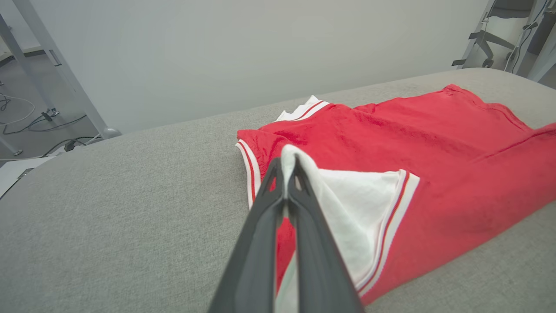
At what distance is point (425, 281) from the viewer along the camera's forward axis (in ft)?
0.55

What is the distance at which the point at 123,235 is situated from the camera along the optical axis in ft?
0.67

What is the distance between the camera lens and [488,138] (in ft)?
0.94

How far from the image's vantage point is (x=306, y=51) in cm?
57.0

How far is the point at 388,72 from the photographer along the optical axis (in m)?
0.69

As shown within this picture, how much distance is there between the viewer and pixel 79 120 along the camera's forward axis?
1.13 meters

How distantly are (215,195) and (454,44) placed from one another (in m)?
0.90

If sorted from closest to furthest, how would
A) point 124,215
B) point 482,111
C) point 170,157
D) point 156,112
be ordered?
point 124,215 → point 170,157 → point 482,111 → point 156,112

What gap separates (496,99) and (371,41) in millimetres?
341

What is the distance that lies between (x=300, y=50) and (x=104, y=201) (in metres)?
0.53

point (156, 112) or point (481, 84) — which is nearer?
point (481, 84)

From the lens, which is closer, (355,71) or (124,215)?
(124,215)

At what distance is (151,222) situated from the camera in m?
0.21

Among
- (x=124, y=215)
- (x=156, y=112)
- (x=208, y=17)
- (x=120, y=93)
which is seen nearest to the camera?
(x=124, y=215)

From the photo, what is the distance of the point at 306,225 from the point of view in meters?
0.07

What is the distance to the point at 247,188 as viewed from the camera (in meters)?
0.24

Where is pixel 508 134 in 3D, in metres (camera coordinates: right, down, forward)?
(0.335, -0.020, 0.294)

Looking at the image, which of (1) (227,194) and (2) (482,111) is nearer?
(1) (227,194)

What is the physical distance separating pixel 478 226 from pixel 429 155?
0.09 meters

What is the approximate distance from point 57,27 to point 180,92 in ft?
0.88

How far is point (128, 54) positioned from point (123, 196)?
1.279 feet

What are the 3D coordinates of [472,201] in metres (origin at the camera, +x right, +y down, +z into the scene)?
(0.200, 0.055, 0.211)

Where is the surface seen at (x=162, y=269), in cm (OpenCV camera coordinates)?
(-10.1, 10.6, 18.1)
